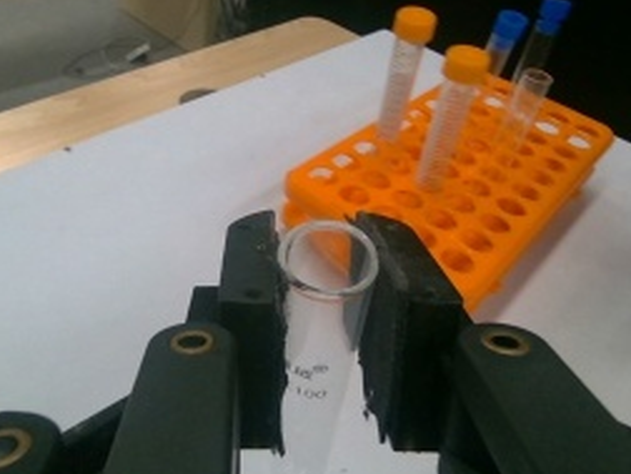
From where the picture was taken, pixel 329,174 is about 33 cm away.
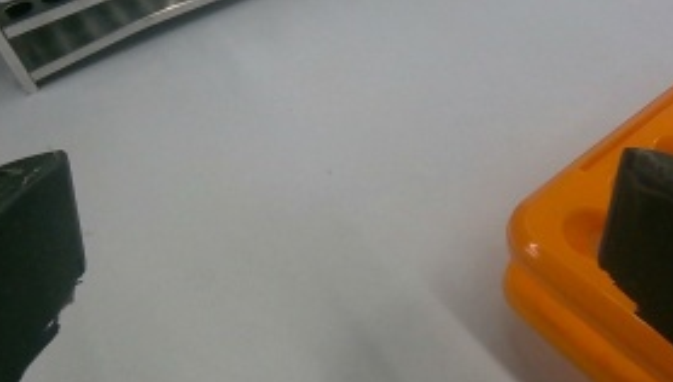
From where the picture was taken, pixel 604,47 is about 28 cm away.
